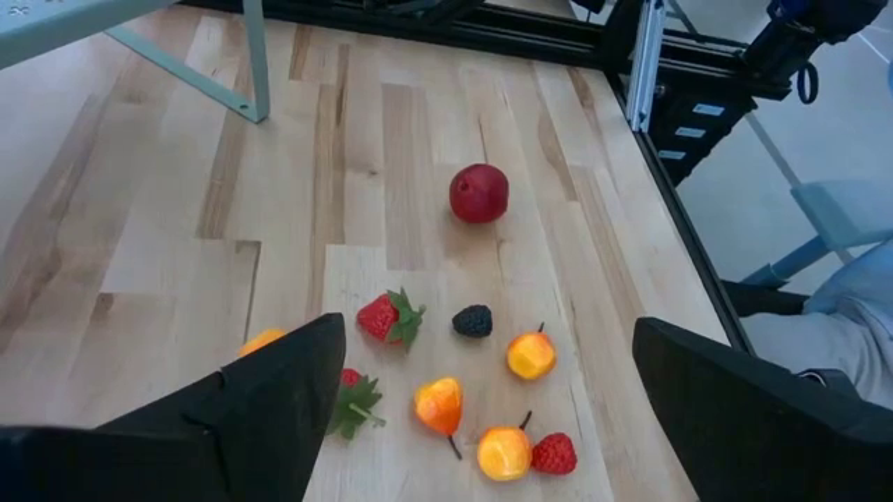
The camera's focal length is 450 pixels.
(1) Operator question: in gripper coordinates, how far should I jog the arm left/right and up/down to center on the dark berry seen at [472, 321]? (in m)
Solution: 0.004 m right, then 0.088 m down
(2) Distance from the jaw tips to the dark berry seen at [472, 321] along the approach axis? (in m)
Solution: approx. 0.170 m
